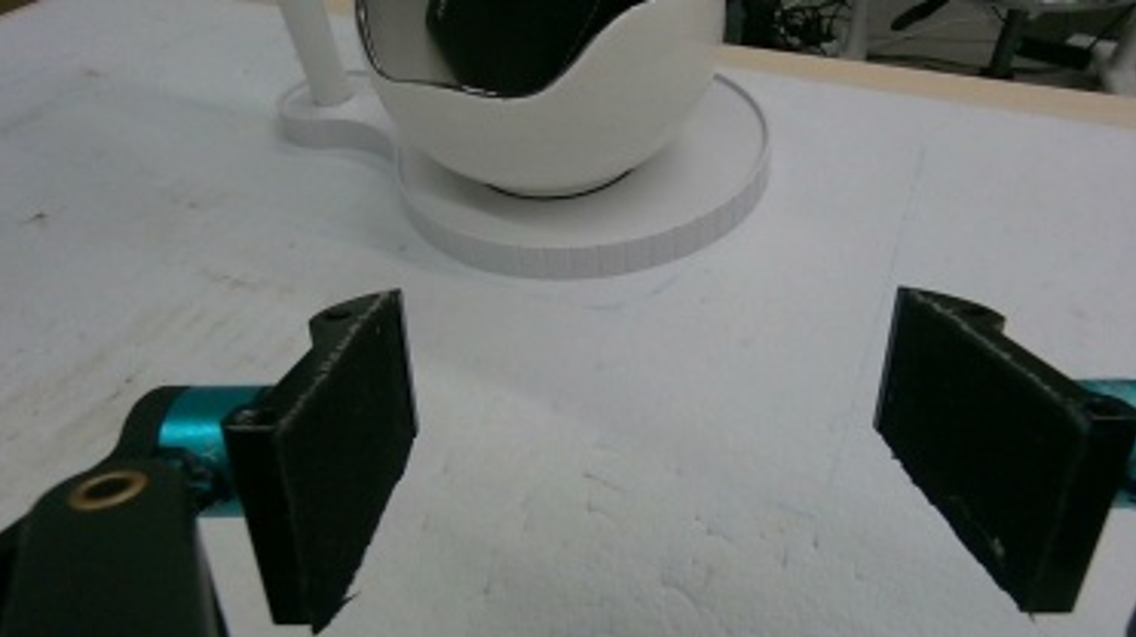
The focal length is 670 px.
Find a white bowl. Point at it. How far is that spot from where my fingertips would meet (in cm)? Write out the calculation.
Where the fingertips would meet: pixel (646, 405), depth ≈ 11.2 cm
White bowl: pixel (555, 142), depth ≈ 22.1 cm
Forward = object depth − fingertip depth = 22.1 − 11.2 = 10.9 cm
Right of the fingertips ≈ -2.1 cm
Down from the fingertips ≈ -8.1 cm
Distance = √(forward² + right² + down²) = √(10.9² + (-2.1)² + (-8.1)²) = 13.7 cm
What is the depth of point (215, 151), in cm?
34.2
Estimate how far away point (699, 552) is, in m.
0.175
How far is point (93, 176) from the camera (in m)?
0.336
